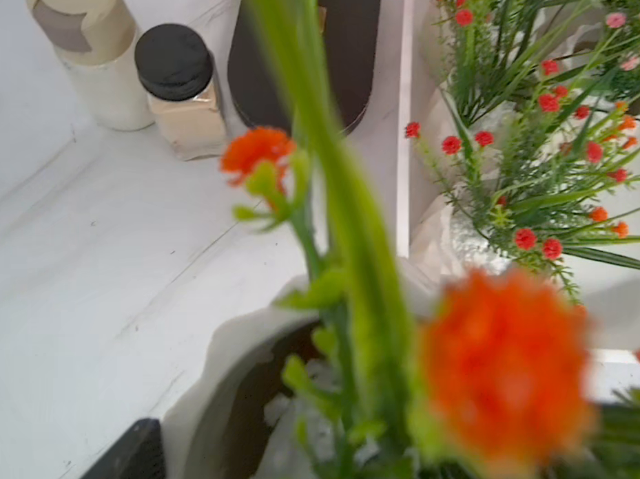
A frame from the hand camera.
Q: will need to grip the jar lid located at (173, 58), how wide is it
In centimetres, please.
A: 4.2 cm
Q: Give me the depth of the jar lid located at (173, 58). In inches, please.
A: 10.8 in
